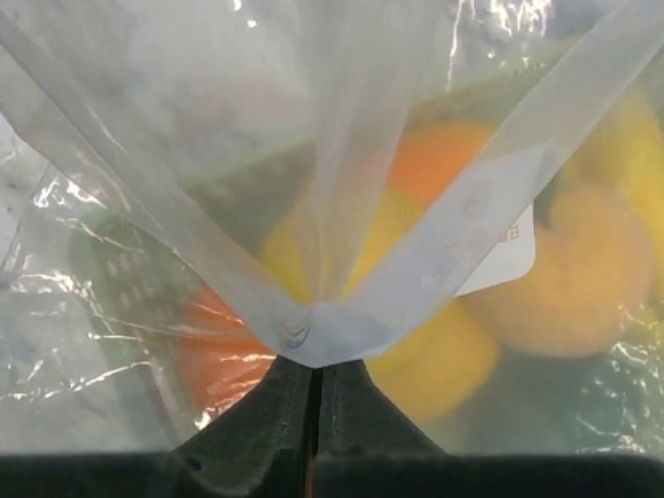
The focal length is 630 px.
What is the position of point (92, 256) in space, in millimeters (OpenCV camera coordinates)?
(-121, 4, 321)

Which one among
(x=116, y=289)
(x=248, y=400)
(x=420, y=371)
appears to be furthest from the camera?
(x=116, y=289)

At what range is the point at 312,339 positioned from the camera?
130 millimetres

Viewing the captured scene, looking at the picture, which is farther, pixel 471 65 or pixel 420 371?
pixel 471 65

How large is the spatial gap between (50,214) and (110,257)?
3.9 cm

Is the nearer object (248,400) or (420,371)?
(248,400)

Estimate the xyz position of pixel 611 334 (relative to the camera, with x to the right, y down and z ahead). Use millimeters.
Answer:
(112, 34, 247)

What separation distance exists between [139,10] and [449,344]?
225 millimetres

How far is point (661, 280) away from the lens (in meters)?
0.268

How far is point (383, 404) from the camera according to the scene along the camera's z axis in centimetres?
9.5

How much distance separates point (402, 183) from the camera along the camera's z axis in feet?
0.898

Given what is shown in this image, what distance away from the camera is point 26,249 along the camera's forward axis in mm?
326

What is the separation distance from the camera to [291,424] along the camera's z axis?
0.088 metres

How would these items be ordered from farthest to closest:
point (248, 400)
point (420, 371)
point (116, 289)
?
point (116, 289)
point (420, 371)
point (248, 400)

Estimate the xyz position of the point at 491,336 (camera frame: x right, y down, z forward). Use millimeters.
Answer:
(66, 37, 260)

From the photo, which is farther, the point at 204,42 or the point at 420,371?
the point at 204,42

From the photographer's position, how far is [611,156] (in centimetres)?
26.1

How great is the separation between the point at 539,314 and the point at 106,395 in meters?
0.225

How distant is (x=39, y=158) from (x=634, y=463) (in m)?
0.339

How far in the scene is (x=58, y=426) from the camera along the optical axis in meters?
0.333

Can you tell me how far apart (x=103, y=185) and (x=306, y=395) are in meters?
0.258

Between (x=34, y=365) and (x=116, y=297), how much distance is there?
0.062 meters

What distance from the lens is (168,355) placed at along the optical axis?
0.984ft
